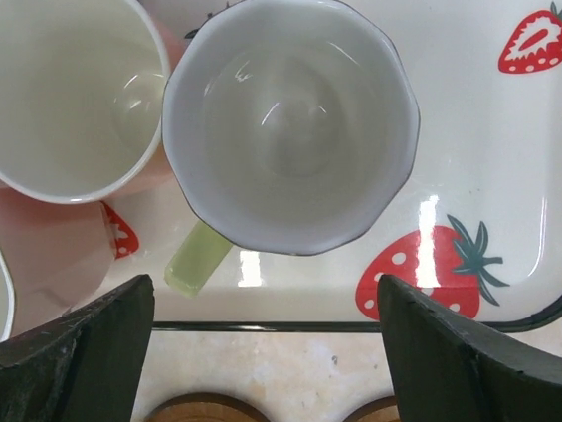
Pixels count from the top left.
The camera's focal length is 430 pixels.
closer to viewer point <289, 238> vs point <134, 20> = Point <289, 238>
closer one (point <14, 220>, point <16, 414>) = Point <16, 414>
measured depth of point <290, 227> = 0.147 metres
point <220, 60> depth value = 0.144 metres
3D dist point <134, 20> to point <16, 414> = 0.147 metres
